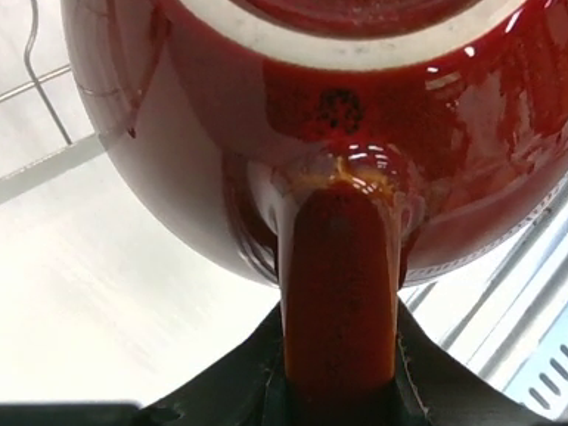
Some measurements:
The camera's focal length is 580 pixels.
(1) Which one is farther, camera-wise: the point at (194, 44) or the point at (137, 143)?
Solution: the point at (137, 143)
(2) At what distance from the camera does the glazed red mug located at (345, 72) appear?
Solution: The camera is 3.1in from the glazed red mug located at (345, 72).
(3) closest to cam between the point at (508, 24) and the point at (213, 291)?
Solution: The point at (508, 24) is the nearer one.
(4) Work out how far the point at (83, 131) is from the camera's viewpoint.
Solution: I'd estimate 11.6in.
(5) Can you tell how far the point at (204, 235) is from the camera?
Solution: Roughly 4.6in.
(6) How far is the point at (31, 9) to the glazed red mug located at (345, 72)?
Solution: Roughly 10.5in.
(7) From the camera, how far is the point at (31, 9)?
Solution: About 11.7in.
